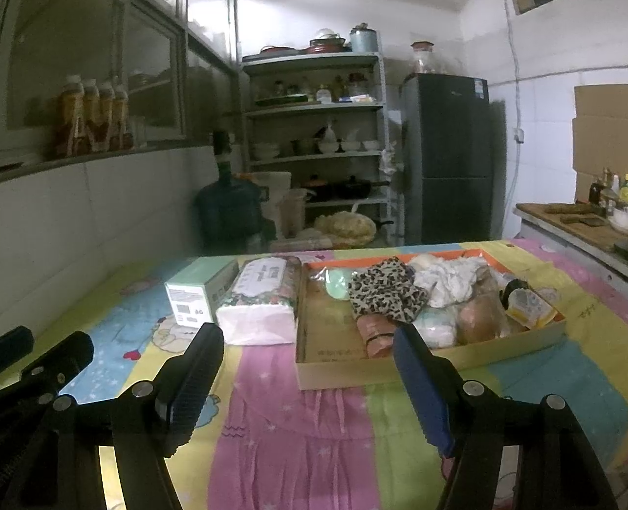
Report the depth value at the cartoon-print tablecloth near 293,432. 8.4 inches
Camera-to-pink roll near 374,334 range? 11.5 inches
What's the straight distance from the leopard-print cloth near 383,293 over to the spot at pixel 472,213? 80.2 inches
How far is the floral tissue pack near 261,305 from me, looking through this camera? 12.0 inches
I'm trying to figure out how much farther back the white crumpled cloth near 452,283 is than the shallow cardboard tray near 317,376. Any idea? 2.1 inches
Which of these is closer to the viewer: the spot at pixel 472,213 or the mint green box near 200,288? the mint green box near 200,288
